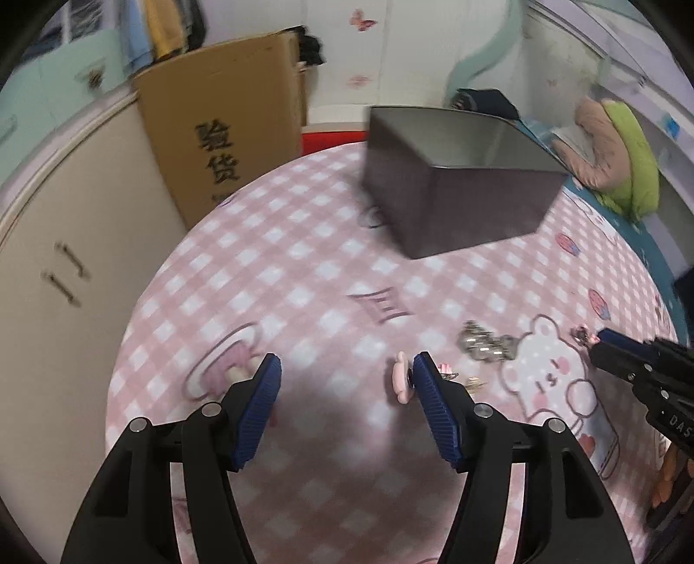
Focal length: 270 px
Operator: Depth of the pink flower charm @ x=399, y=382 from the viewer (m)?
Robot: 0.117 metres.
Operator: Depth estimate for the cardboard box @ x=226, y=130, please. Measure in m.
Robot: 0.606 metres.
Operator: Looking at this photo, what's the depth of the dark open metal box @ x=460, y=191 (m)?
Robot: 0.128 metres.
Operator: What is the distance between the camera and the point at x=459, y=428 (m)?
Robot: 0.069 metres.
Operator: Between the point at x=518, y=131 and the point at x=175, y=286, which is nearer the lens?
Robot: The point at x=175, y=286.
